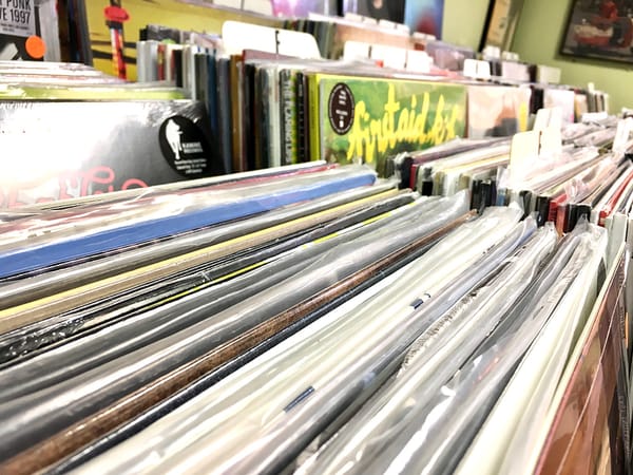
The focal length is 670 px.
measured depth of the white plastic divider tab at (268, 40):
52 in
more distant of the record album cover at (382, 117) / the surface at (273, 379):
The record album cover at (382, 117)
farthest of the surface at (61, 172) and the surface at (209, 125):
The surface at (209, 125)
